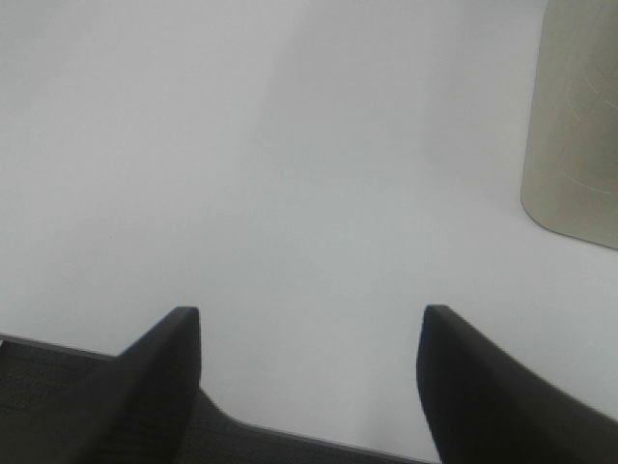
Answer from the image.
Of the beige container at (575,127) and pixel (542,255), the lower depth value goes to the beige container at (575,127).
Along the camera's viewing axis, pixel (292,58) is 50.8 cm out.
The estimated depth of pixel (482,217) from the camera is 41.3 cm.
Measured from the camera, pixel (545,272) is 38.8 cm away.
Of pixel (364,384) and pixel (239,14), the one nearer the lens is pixel (364,384).
